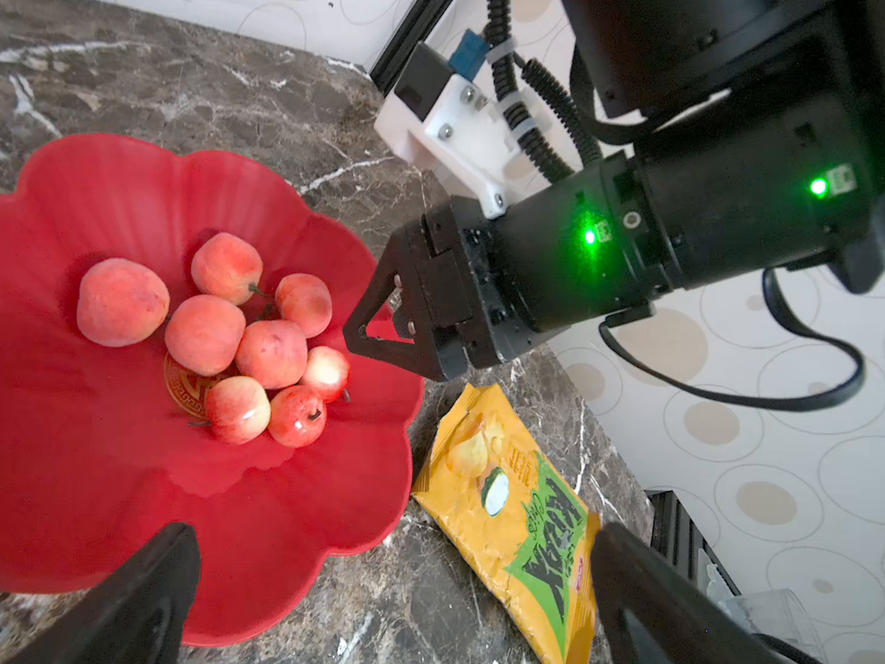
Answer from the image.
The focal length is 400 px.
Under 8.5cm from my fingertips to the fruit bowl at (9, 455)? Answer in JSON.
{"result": false}

